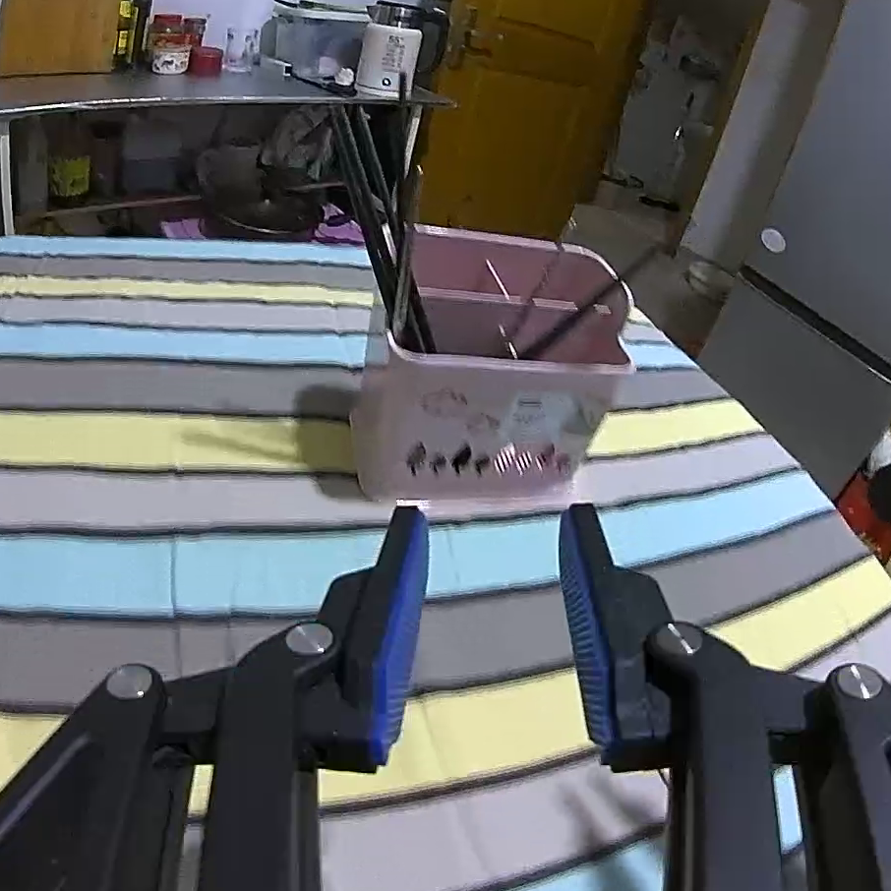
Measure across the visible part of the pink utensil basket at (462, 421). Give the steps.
True span ≈ 16.7 cm
Opposite edges: (479, 499), (511, 237)
Span in the image = sqrt((511 - 479)^2 + (499 - 237)^2) = 264 px
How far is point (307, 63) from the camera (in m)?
1.385
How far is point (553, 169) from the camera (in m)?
2.096
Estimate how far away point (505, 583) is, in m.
0.326
